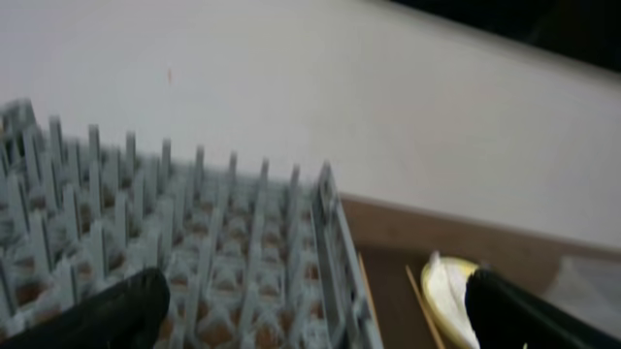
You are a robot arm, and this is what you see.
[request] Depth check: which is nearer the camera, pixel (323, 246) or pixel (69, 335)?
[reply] Pixel (69, 335).
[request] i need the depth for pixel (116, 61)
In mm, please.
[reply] 545 millimetres.
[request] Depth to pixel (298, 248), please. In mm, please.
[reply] 431 millimetres.
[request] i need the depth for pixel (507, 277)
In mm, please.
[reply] 574 millimetres.
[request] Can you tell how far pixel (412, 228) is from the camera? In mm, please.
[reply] 642 millimetres.
